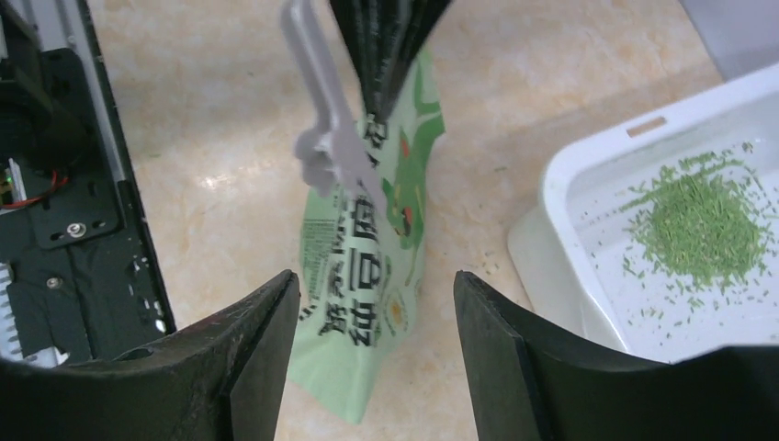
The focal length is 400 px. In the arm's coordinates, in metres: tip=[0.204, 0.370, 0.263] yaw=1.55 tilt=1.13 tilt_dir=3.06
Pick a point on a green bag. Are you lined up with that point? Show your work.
Green bag: pixel (361, 248)
Where the gripper would land if it went straight down: (359, 296)
Offset right in the image: about 0.000 m
Offset up in the image: about 0.028 m
Image right, in the arm's axes = (cos(yaw), sin(yaw)) = (cos(1.55), sin(1.55)) = (0.021, 1.000)
Image up, in the arm's axes = (-sin(yaw), cos(yaw)) = (-1.000, 0.021)
Move = offset right * image right + offset up * image up = 0.000 * (0.021, 1.000) + 0.028 * (-1.000, 0.021) = (-0.028, 0.001) m
Goal = tip + move = (0.204, 0.370) + (-0.028, 0.001) = (0.176, 0.371) m
Distance to move = sqrt((-0.028)^2 + 0.001^2) = 0.028 m
Lined up (within 0.02 m)? 0.028 >= 0.02, so no
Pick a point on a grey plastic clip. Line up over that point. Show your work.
Grey plastic clip: pixel (331, 153)
Where the gripper would land if it went straight down: (359, 296)
Offset right in the image: about -0.020 m
Offset up in the image: about 0.066 m
Image right, in the arm's axes = (cos(yaw), sin(yaw)) = (cos(1.55), sin(1.55)) = (0.021, 1.000)
Image up, in the arm's axes = (-sin(yaw), cos(yaw)) = (-1.000, 0.021)
Move = offset right * image right + offset up * image up = -0.020 * (0.021, 1.000) + 0.066 * (-1.000, 0.021) = (-0.066, -0.019) m
Goal = tip + move = (0.204, 0.370) + (-0.066, -0.019) = (0.138, 0.351) m
Distance to move = sqrt((-0.066)^2 + (-0.019)^2) = 0.069 m
Lined up already (within 0.02 m)? 0.069 >= 0.02, so no
